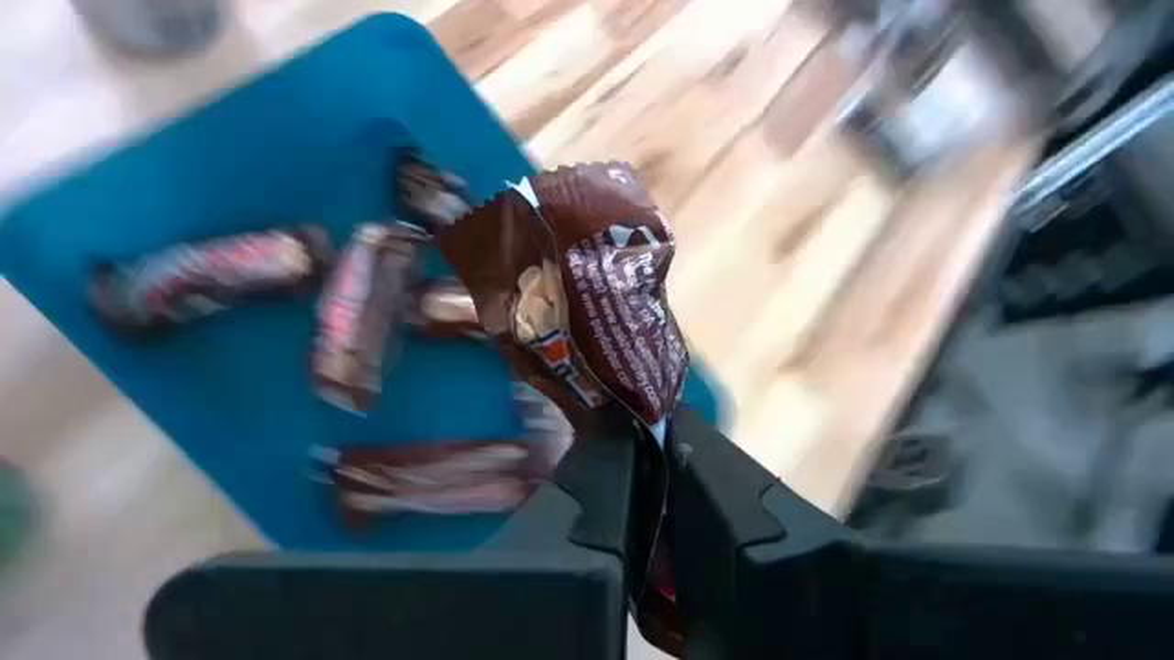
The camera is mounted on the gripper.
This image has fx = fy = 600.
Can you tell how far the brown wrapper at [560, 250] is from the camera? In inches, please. Around 3.6 in.
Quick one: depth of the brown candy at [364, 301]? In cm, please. Around 26.6 cm.
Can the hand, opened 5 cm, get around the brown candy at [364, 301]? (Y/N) Y.
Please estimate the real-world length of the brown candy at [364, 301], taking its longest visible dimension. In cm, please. Around 8.6 cm.
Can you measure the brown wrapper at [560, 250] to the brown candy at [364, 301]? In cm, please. Around 19.9 cm.
